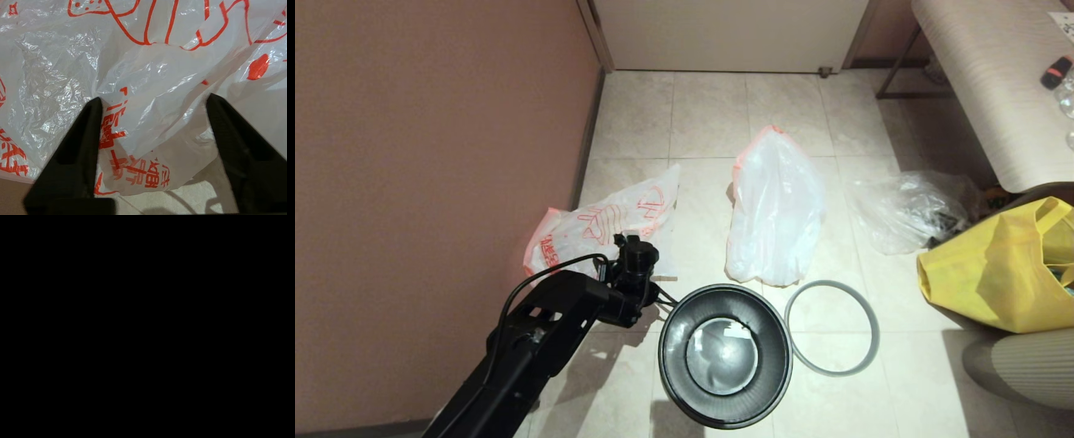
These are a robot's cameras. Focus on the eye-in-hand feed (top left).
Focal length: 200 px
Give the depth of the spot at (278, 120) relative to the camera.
8.2 inches.
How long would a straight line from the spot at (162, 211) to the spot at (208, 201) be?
3.2 inches.
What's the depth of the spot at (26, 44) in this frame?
5.9 inches.
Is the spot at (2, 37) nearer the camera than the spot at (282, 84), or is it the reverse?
The spot at (2, 37).
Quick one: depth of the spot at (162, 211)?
13.4 inches.
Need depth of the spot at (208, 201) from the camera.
11.8 inches.
